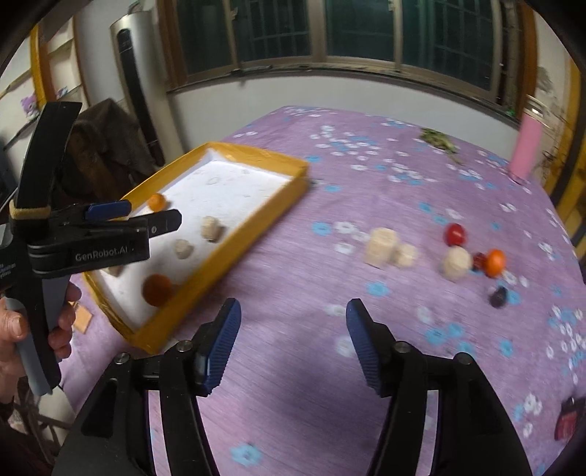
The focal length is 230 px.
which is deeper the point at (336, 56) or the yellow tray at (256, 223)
The point at (336, 56)

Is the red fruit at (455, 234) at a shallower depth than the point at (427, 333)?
Nope

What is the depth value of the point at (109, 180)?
0.723 m

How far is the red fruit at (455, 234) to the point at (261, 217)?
0.234 m

